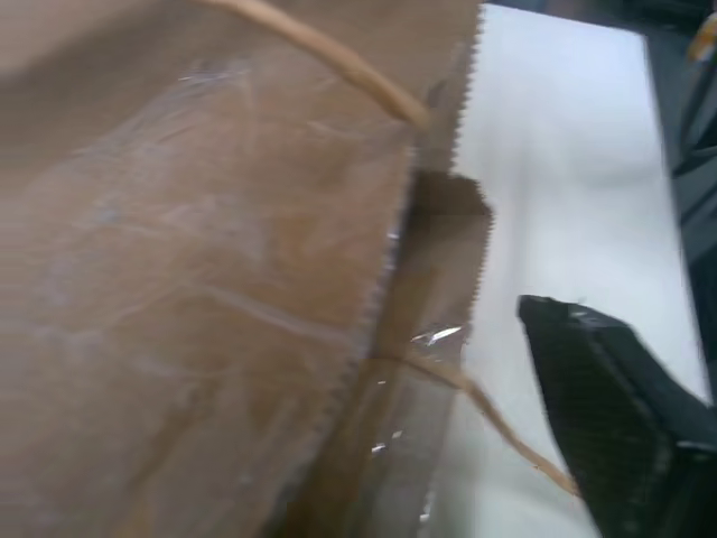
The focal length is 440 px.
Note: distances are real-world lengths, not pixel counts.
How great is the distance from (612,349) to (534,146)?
0.724 feet

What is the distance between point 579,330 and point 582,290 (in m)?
0.131

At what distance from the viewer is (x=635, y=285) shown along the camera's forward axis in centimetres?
19.8

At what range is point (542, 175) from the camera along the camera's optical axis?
245 millimetres

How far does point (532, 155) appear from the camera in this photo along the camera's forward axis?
257mm

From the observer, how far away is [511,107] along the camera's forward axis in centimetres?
29.0

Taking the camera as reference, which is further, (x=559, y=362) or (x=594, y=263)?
(x=594, y=263)

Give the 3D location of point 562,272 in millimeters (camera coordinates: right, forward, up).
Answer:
(92, 200, -1)

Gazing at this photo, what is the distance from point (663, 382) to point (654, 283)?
161 mm

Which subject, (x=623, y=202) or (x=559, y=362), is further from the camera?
(x=623, y=202)

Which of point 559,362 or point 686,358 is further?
point 686,358

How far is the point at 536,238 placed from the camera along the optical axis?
0.212m

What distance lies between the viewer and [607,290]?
19.5cm

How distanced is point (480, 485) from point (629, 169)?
0.209m

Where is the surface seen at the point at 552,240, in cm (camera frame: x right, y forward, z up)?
(9.3, 21.3, 1.4)

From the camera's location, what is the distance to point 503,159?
250 millimetres

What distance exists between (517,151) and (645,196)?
0.238 feet

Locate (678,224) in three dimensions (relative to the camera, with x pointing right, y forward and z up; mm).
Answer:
(163, 223, 23)

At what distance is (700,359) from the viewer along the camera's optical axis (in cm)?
17.2

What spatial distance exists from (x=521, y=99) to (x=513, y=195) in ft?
0.352

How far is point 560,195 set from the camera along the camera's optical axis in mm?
235
